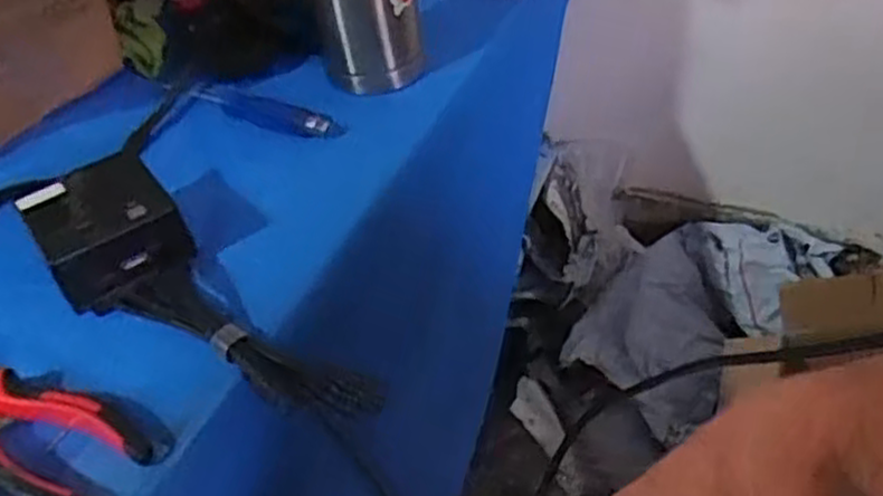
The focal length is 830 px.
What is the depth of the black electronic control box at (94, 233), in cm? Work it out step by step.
Opposite edges: (46, 264), (172, 197)
Actual size ~ 8.5 cm
Size in the image = sqrt((172 - 46)**2 + (264 - 197)**2) = 143 px
Distance from the camera = focal length * actual size / size in the image = 830 * 8.5 / 143 = 49.3 cm
